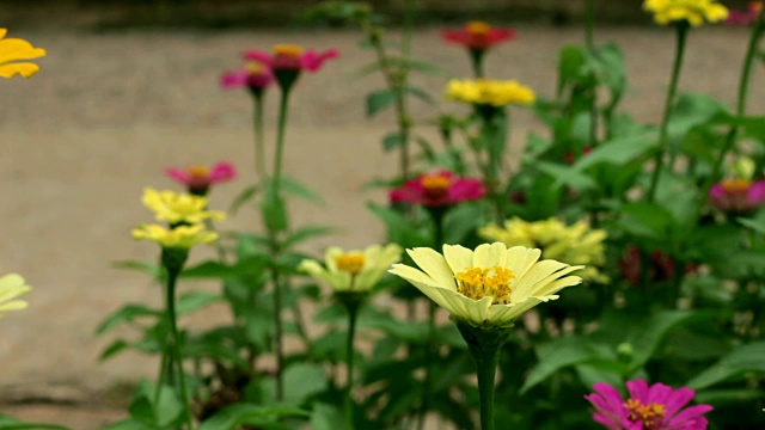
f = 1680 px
<question>How long is the yellow flower in foreground at (485, 281) in reality? Answer in a sentence.</question>
<answer>Along its longest axis, the yellow flower in foreground at (485, 281) measures 0.065 m.</answer>
<question>I'm curious how long the out-of-focus pink bloom at (438, 190) is. Answer in a sentence.</question>
<answer>The longest measurement of the out-of-focus pink bloom at (438, 190) is around 0.049 m.</answer>
<question>Planning a pinch grasp on the flower stem at (740, 103): how wide is it? Answer in a sentence.</question>
<answer>The flower stem at (740, 103) is roughly 0.004 m across.</answer>
<question>Compute the depth of the stem with leaves at (667, 108) in camera coordinates. Answer in a sentence.</question>
<answer>Along the camera's viewing axis, the stem with leaves at (667, 108) is 0.843 m out.</answer>
<question>Estimate how far from the lens the out-of-focus pink bloom at (438, 190) is. Answer in a sentence.</question>
<answer>The distance between the camera and the out-of-focus pink bloom at (438, 190) comes out to 0.848 m.</answer>
<question>whats closer to the camera the green leaf at (560, 358) or the yellow flower in foreground at (485, 281)
Answer in a sentence.</question>
<answer>Comparing the green leaf at (560, 358) with the yellow flower in foreground at (485, 281), the nearer to the camera is the yellow flower in foreground.</answer>
<question>How long is it, the flower center disc at (485, 283)? Answer in a sentence.</question>
<answer>The length of the flower center disc at (485, 283) is about 0.020 m.</answer>
